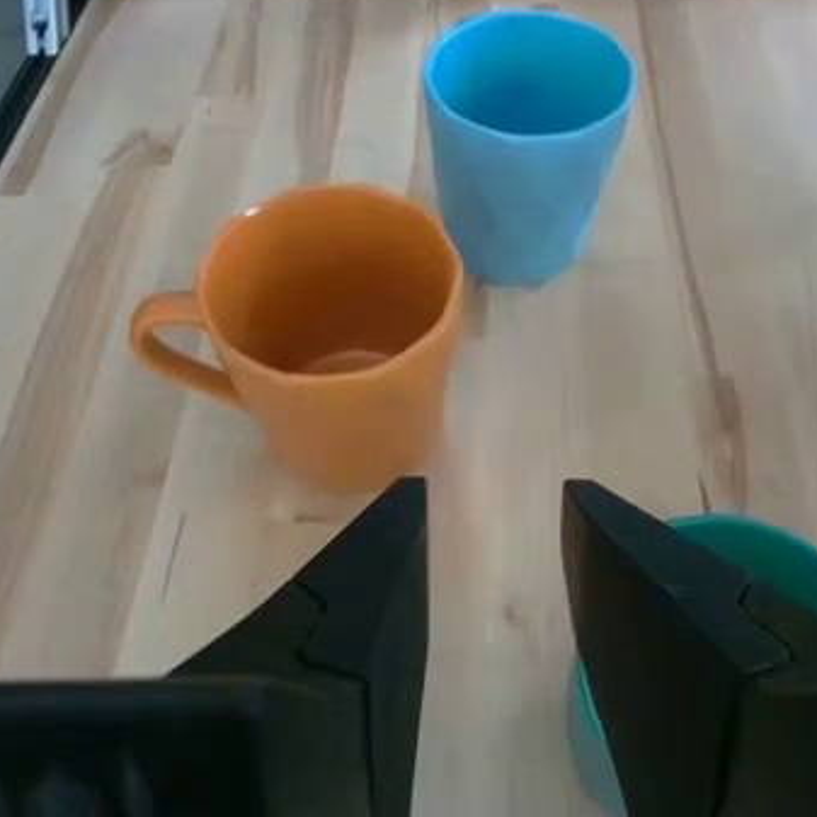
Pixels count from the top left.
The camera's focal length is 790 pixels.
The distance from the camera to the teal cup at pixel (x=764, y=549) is twenty-one centimetres.
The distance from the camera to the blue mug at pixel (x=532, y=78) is thirty-six centimetres.
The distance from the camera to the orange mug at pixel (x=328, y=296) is thirty-one centimetres.
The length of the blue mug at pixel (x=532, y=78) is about twelve centimetres.
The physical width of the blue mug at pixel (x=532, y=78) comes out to eight centimetres.
